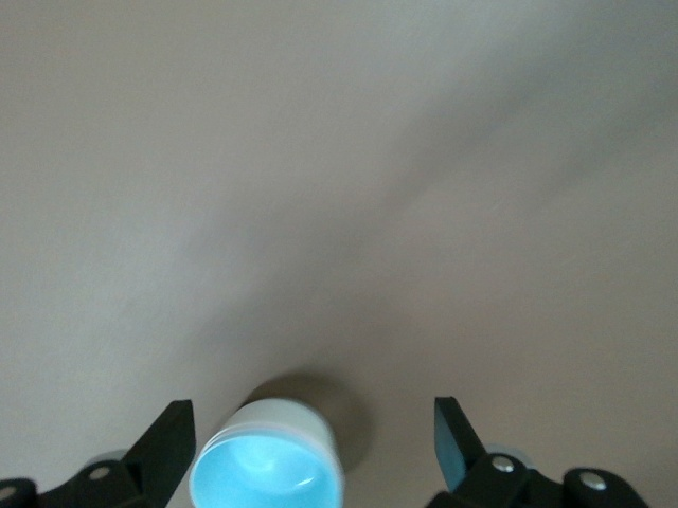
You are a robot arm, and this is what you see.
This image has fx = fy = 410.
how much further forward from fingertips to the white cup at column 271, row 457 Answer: That'd be 0.16 m.
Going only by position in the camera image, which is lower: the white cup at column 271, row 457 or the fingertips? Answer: In the camera image, the white cup at column 271, row 457 appears lower than the fingertips.
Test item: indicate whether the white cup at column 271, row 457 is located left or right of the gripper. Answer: left
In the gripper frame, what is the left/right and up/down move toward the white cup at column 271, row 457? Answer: Move the gripper 0.05 m left and 0.13 m down.
